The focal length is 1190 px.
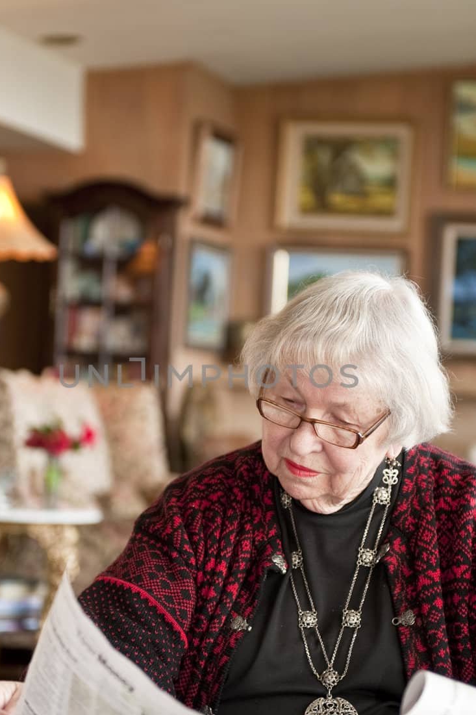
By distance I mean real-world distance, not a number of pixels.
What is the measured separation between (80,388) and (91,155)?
7.26 ft

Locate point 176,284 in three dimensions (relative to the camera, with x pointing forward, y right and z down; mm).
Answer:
(6999, -359, -427)

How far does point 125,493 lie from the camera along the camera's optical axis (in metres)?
5.51

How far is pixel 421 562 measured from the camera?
5.01 feet

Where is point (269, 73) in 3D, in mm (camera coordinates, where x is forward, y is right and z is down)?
(7398, 192, -1758)

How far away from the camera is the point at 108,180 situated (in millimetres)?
6922

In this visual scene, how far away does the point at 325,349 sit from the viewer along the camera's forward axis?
1.49 meters

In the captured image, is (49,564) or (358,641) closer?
(358,641)

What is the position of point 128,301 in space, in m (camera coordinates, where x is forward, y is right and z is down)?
(6.97, -0.64, -0.33)

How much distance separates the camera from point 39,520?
4124 mm

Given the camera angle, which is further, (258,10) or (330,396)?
(258,10)

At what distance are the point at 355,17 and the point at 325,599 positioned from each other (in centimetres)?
519

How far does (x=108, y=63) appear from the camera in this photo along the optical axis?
7095 mm

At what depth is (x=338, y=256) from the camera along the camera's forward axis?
7.47m

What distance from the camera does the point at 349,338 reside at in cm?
149

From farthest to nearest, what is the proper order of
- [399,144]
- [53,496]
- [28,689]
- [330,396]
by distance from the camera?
[399,144] > [53,496] > [330,396] > [28,689]

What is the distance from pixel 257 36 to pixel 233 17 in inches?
14.6

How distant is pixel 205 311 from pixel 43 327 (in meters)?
1.06

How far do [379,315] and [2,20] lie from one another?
521 centimetres

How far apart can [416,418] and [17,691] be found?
0.60 metres

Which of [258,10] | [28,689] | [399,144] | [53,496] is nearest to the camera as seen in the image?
[28,689]

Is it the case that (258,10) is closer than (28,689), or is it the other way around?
(28,689)

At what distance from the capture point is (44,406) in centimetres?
488
